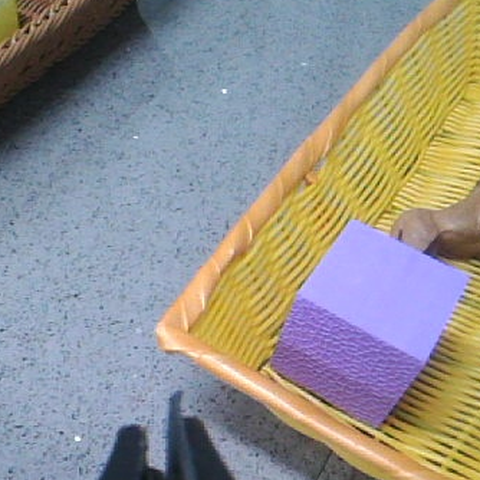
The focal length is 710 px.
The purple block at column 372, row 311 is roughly 5.8 centimetres across.
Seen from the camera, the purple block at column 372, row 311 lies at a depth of 30.6 centimetres.
